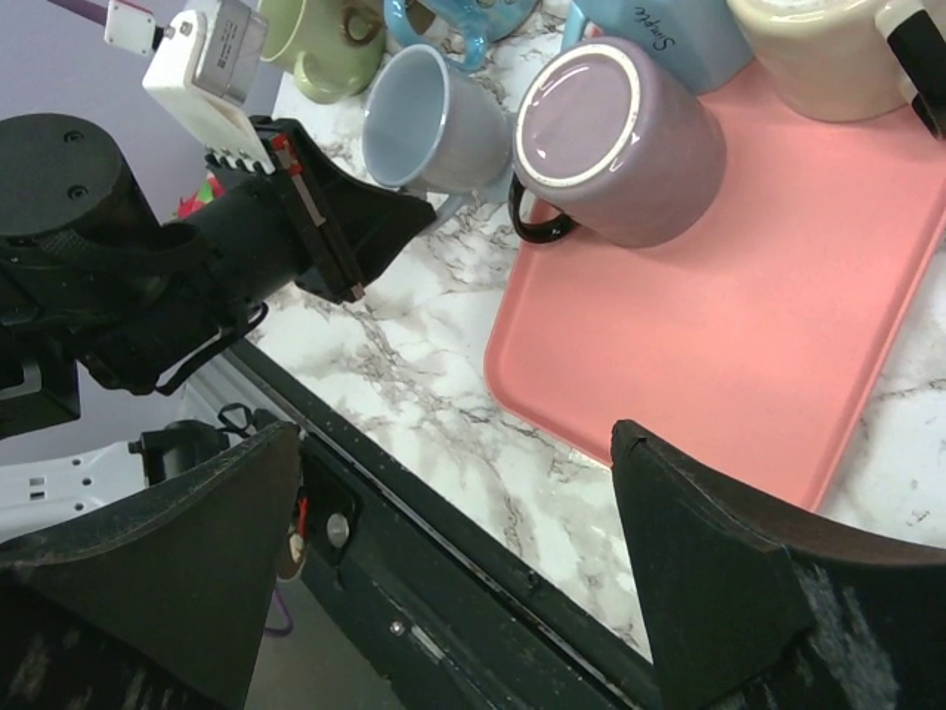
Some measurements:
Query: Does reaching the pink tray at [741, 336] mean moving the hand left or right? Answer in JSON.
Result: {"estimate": "right"}
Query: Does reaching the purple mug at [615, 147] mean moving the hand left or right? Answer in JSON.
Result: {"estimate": "right"}
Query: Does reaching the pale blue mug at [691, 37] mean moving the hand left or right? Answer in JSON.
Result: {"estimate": "right"}
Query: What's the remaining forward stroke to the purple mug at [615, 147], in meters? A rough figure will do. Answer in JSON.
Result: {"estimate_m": 0.16}
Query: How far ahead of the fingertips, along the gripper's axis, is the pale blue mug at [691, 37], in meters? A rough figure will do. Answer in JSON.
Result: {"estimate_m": 0.22}
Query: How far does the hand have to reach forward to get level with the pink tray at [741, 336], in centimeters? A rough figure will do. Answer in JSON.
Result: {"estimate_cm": 12}
